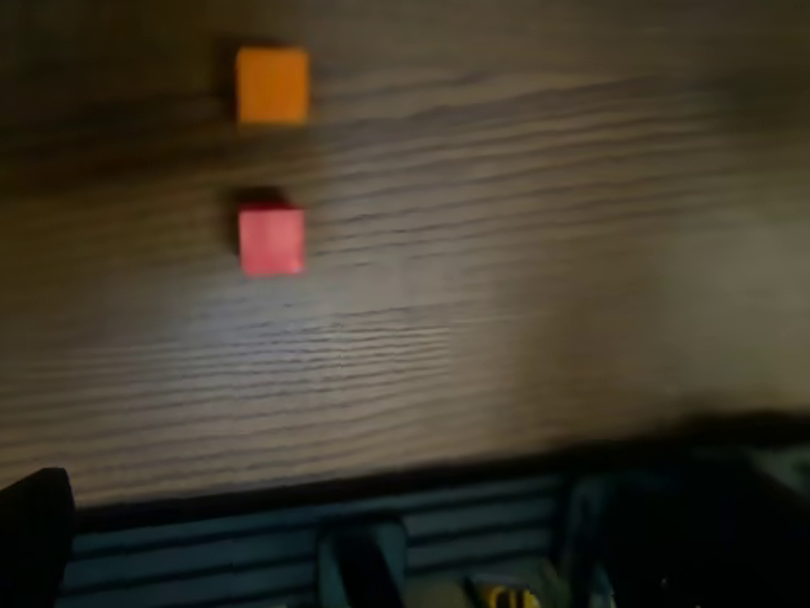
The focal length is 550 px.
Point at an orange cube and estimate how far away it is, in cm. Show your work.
Pixel: (270, 68)
Endpoints: (272, 48), (272, 122)
Apparent size = 122 − 48 = 74 px
Actual size ≈ 2.6 cm
Depth = focal length × actual size ÷ apparent size = 550 × 2.6 ÷ 74 = 19.3 cm
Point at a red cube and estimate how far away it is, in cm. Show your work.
Pixel: (270, 220)
Endpoints: (271, 205), (271, 274)
Apparent size = 274 − 205 = 69 px
Actual size ≈ 2.8 cm
Depth = focal length × actual size ÷ apparent size = 550 × 2.8 ÷ 69 = 22.3 cm
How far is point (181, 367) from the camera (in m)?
0.256
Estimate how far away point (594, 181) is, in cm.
27.3
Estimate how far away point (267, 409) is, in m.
0.272
